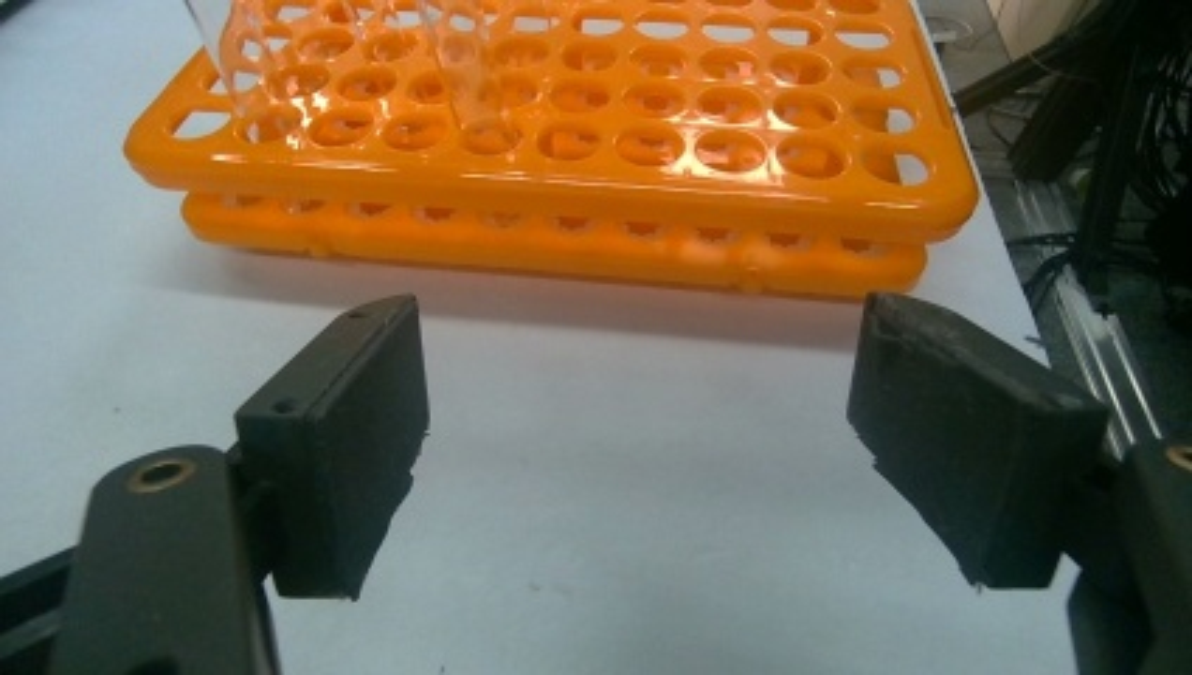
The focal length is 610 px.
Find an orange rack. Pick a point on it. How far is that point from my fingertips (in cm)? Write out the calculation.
Where the fingertips would meet: pixel (643, 373), depth ≈ 11.2 cm
Orange rack: pixel (726, 150), depth ≈ 17.3 cm
Ahead = object depth − fingertip depth = 17.3 − 11.2 = 6.1 cm
Right of the fingertips ≈ 2.8 cm
Down from the fingertips ≈ -5.9 cm
Straight-line distance = √(ahead² + right² + down²) = √(6.1² + 2.8² + (-5.9)²) = 8.9 cm
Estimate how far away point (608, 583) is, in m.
0.149
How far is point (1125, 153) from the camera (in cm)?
106.6
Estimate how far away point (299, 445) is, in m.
0.068
